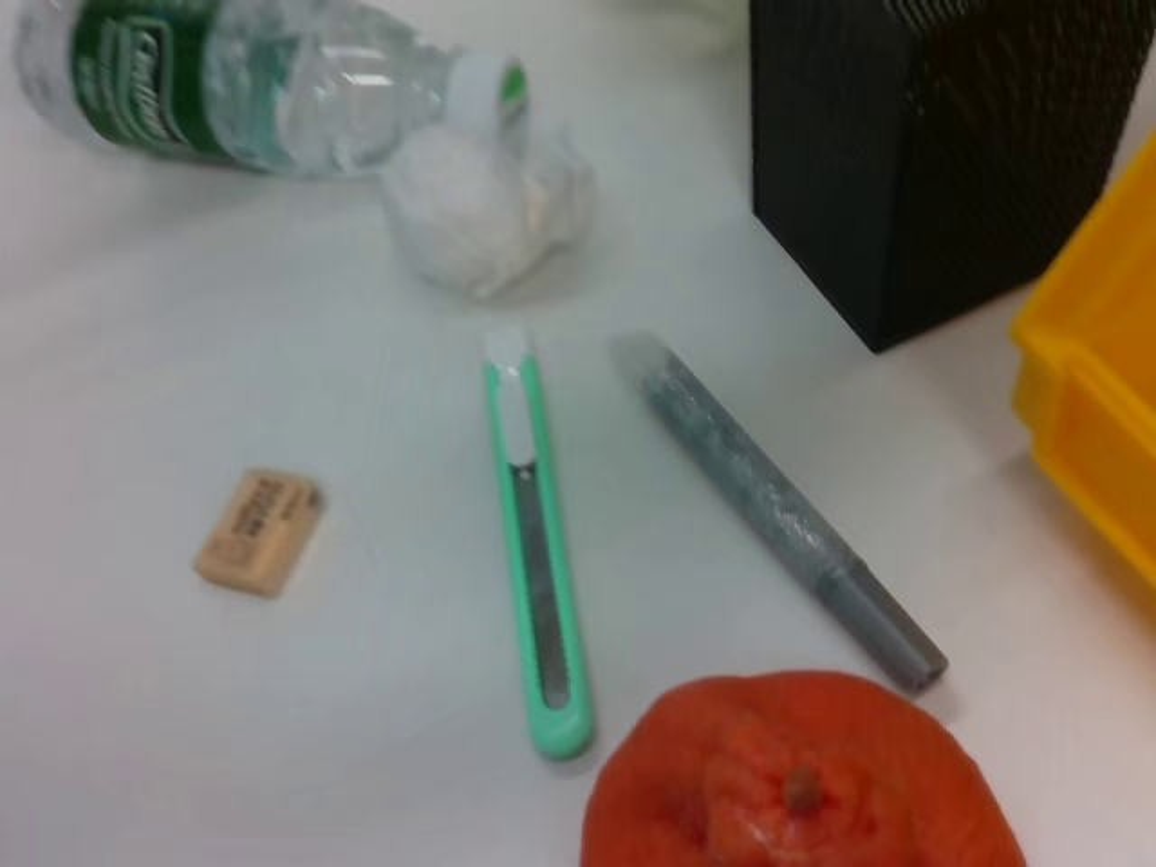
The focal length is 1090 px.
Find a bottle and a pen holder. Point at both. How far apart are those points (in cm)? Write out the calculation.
Bottle: at (311, 89), depth ≈ 35.4 cm
Pen holder: at (936, 136), depth ≈ 26.1 cm
Difference in the image plane ≈ 17.6 cm
Depth difference = 35.4 − 26.1 = 9.3 cm
Total distance = √(difference in the image plane² + depth difference²) = √(17.6² + 9.3²) = 19.9 cm
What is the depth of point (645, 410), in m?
0.316
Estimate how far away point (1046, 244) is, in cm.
31.2
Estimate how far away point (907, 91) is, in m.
0.247
